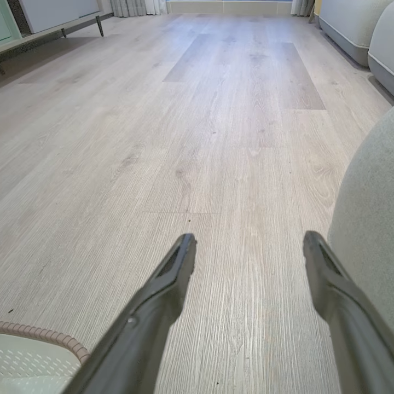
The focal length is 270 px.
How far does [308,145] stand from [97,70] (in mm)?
1337

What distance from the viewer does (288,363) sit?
37.8 centimetres

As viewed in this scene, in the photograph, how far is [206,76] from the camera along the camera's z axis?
4.730 ft

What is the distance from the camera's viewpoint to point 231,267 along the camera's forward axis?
0.52 metres

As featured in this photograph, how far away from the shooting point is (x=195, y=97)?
4.020 ft

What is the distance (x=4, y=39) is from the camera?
146.4cm

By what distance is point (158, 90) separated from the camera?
4.329ft

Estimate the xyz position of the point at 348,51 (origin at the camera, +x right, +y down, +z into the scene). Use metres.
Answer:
(0.888, -0.864, 1.477)

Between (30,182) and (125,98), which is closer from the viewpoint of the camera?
(30,182)

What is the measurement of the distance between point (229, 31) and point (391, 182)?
8.335 feet

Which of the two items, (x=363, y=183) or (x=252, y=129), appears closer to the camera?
(x=363, y=183)

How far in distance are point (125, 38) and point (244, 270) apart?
238.3 cm

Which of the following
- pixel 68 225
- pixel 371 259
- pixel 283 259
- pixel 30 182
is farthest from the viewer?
pixel 30 182

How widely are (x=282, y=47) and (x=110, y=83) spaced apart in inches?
46.60

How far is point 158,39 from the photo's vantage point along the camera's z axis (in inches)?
88.28

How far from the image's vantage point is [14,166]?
2.976 feet

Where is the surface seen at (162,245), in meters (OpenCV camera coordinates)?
(-0.069, 0.102, 0.591)

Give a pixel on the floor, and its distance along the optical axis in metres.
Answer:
(171, 137), 0.953 metres
